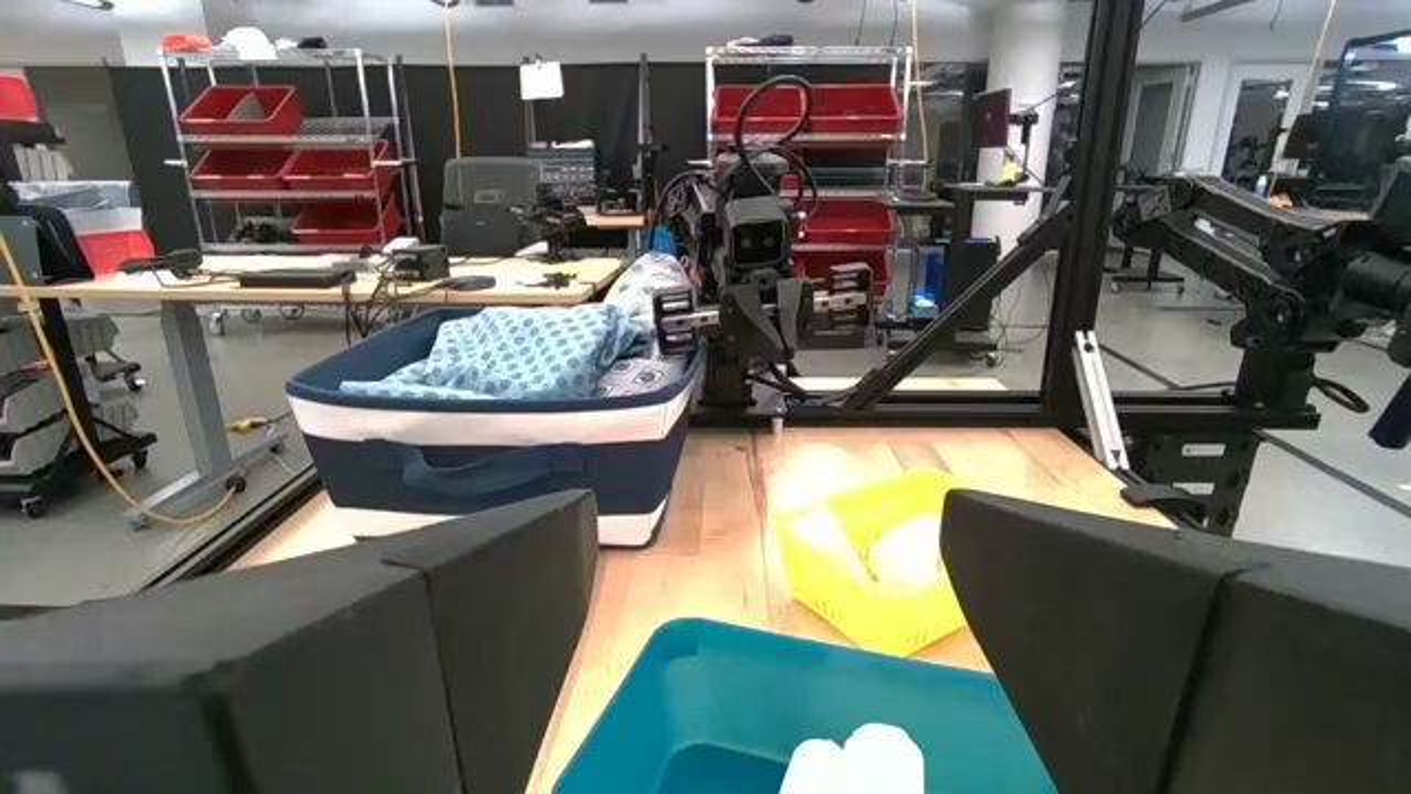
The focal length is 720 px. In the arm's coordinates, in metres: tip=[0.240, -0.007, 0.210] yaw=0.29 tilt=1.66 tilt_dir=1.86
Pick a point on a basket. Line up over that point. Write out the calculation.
Basket: pixel (894, 625)
Spot straight below the gripper: below the picture
Offset right in the picture ≈ 0.087 m
Offset up in the picture ≈ 0.252 m
Picture right, in the arm's axes = (cos(yaw), sin(yaw)) = (cos(0.29), sin(0.29)) = (0.958, 0.286)
Picture up, in the arm's axes = (-sin(yaw), cos(yaw)) = (-0.286, 0.958)
Move = offset right · picture right + offset up · picture up = 0.087 · (0.958, 0.286) + 0.252 · (-0.286, 0.958) = (0.011, 0.266) m
New position = tip + move = (0.240, -0.007) + (0.011, 0.266) = (0.251, 0.259) m
Length of the move = √(0.011² + 0.266²) = 0.266 m
Lined up before moving (within 0.02 m)? 0.266 ≥ 0.02, so no
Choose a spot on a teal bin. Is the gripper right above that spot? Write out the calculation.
Teal bin: pixel (733, 691)
Spot straight below the gripper: below the picture
Offset right in the picture ≈ -0.004 m
Offset up in the picture ≈ 0.192 m
Picture right, in the arm's axes = (cos(yaw), sin(yaw)) = (cos(0.29), sin(0.29)) = (0.958, 0.286)
Picture up, in the arm's axes = (-sin(yaw), cos(yaw)) = (-0.286, 0.958)
Move = offset right · picture right + offset up · picture up = -0.004 · (0.958, 0.286) + 0.192 · (-0.286, 0.958) = (-0.059, 0.183) m
New position = tip + move = (0.240, -0.007) + (-0.059, 0.183) = (0.181, 0.176) m
Length of the move = √((-0.059)² + 0.183²) = 0.192 m
Lined up (within 0.02 m)? 0.192 ≥ 0.02, so no
